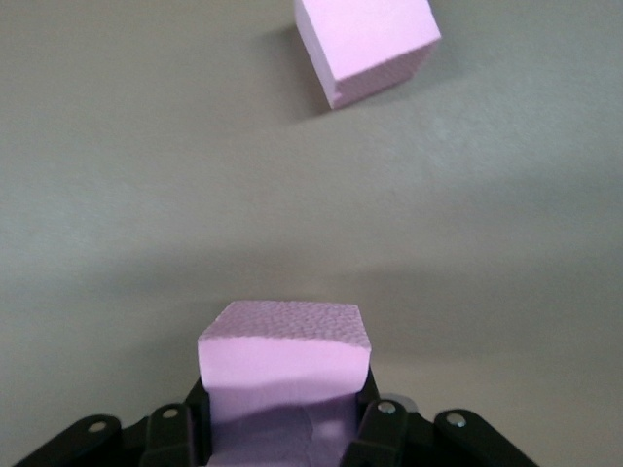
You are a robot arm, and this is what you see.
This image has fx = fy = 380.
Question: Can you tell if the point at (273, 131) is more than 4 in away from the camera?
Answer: yes

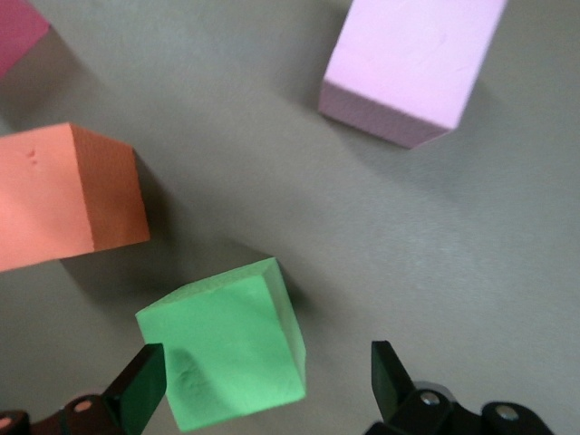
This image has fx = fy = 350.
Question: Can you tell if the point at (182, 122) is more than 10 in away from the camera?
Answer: no

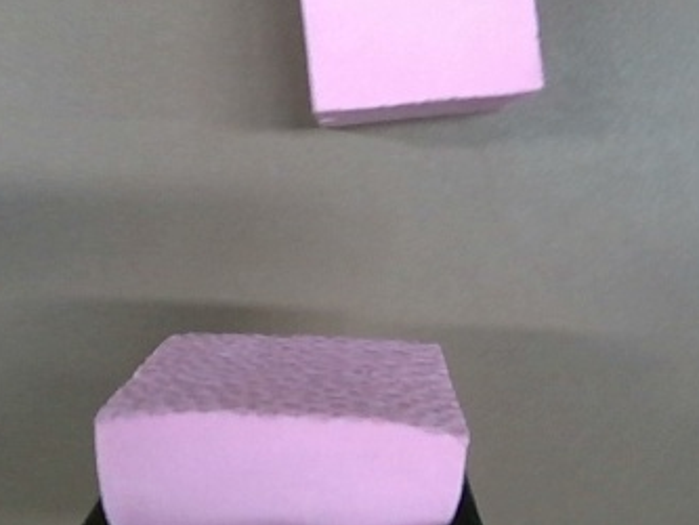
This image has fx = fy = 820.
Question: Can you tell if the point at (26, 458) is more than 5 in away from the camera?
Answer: yes

